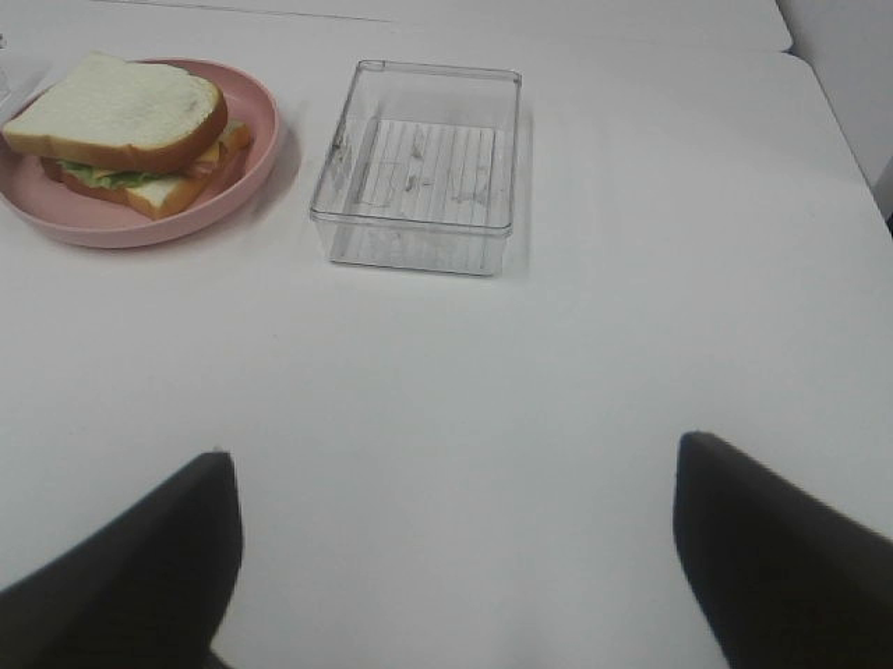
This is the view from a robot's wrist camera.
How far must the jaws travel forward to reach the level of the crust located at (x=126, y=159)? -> 0.380 metres.
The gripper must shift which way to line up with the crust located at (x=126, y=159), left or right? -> Left.
